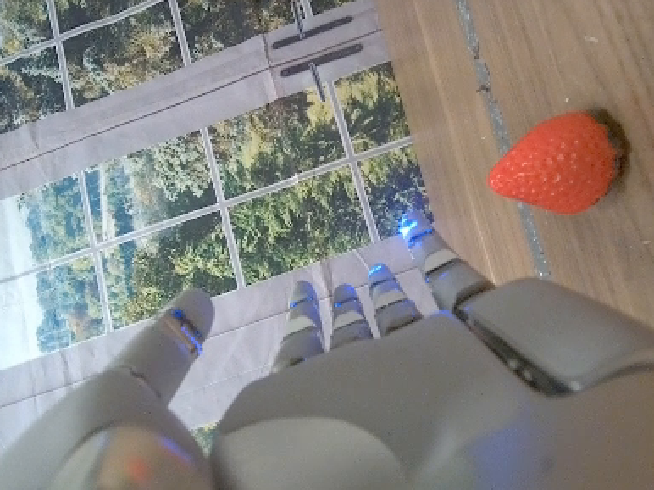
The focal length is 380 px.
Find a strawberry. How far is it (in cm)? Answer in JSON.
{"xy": [556, 161], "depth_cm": 15.7}
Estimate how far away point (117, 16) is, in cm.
60.0
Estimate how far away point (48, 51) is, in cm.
60.4
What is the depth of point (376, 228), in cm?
52.4
